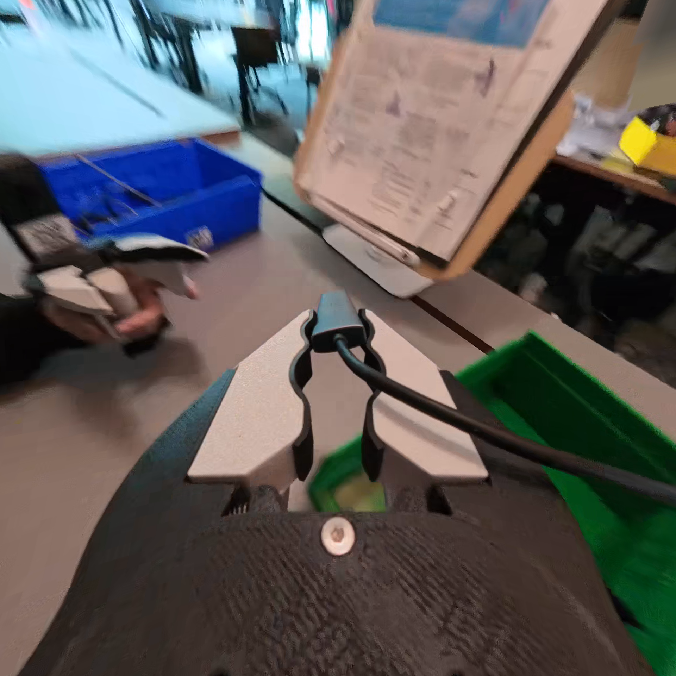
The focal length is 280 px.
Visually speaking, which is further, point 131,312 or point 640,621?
point 131,312

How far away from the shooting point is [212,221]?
0.478 meters

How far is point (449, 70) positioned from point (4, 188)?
1.513 feet

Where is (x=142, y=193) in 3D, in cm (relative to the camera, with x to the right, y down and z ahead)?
(-37.6, -27.7, 54.4)

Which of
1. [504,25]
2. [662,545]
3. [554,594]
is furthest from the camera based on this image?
[504,25]

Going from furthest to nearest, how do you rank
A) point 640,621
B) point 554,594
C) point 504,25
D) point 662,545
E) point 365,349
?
1. point 504,25
2. point 662,545
3. point 640,621
4. point 365,349
5. point 554,594

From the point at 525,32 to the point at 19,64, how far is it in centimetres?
159.5

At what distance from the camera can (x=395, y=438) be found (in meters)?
0.071

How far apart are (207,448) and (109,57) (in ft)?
6.147

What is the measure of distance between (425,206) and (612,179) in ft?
4.135

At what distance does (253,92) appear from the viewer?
3420 millimetres

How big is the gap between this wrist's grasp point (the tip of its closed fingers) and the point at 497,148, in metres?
0.322

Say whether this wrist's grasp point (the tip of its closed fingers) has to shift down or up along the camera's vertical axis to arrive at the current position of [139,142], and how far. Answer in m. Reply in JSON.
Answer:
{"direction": "up", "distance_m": 0.471}

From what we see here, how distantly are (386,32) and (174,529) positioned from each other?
542 mm

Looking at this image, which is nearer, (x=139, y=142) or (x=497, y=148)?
(x=497, y=148)

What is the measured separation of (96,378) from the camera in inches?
13.24

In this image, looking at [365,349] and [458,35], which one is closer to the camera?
[365,349]

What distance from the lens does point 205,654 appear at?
38 mm

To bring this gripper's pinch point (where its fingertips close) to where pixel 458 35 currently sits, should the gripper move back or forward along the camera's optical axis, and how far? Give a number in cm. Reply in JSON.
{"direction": "forward", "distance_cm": 17.4}

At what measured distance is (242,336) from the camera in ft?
1.310

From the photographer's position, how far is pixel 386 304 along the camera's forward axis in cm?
47.4

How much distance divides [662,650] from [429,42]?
0.586 meters

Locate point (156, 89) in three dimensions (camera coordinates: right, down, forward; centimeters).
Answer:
(-62.1, -85.1, 97.3)

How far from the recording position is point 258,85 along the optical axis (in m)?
3.290

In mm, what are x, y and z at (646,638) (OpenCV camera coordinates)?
(206, 201, 189)

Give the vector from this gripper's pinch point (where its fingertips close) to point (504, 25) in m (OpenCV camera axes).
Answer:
(0.178, -0.321, 0.151)

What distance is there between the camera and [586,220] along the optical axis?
4.815 ft
